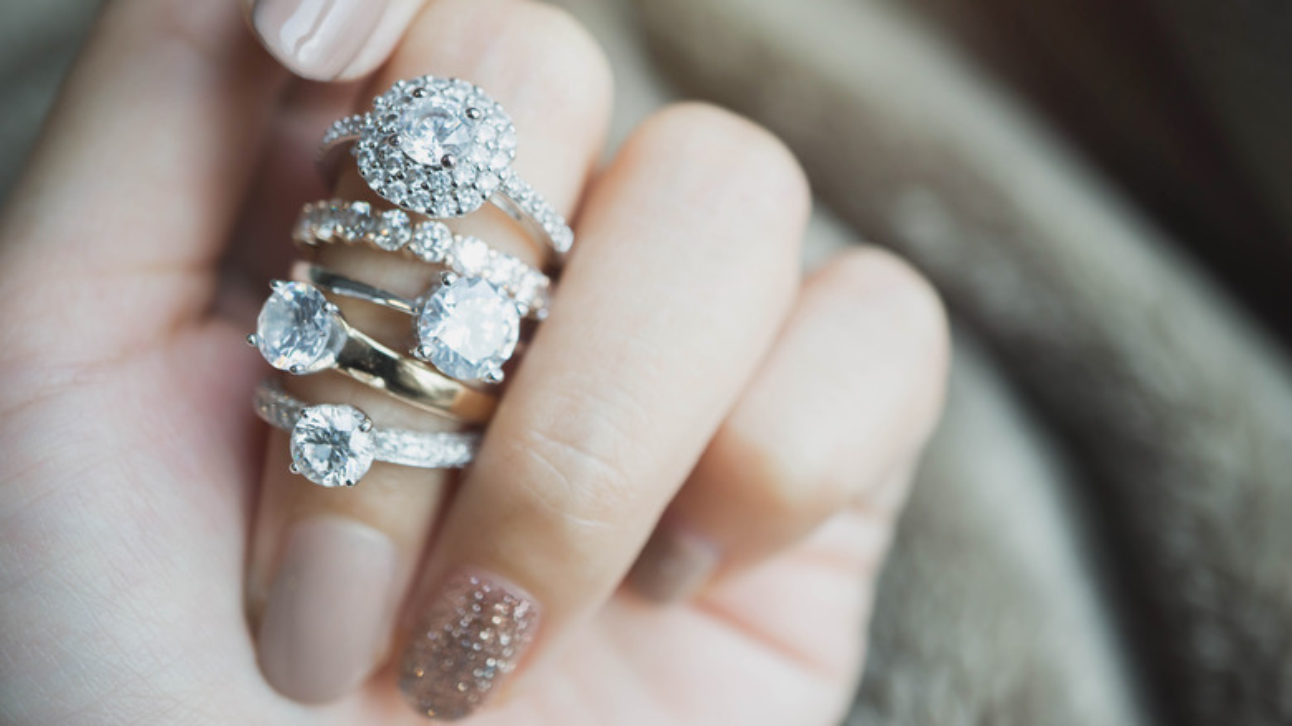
The estimated depth of the diamond ring at <424, 246> from the camera is 8 centimetres.
From the viewpoint of this photo, the halo engagement ring at <444, 156> is 8 centimetres away.
The camera sees the sparkling gemstone at <469, 329> at a depth of 8 centimetres.
The depth of the stack of rings at <446, 319> is 8 centimetres.
The range from the camera to the spot at pixel <244, 580> is 9 centimetres.
The range from the camera to the spot at pixel <340, 29> is 8 centimetres.
The range from the camera to the spot at pixel <476, 571> is 9 centimetres.
The distance between the lens and the spot at pixel <511, 481> is 8 centimetres.
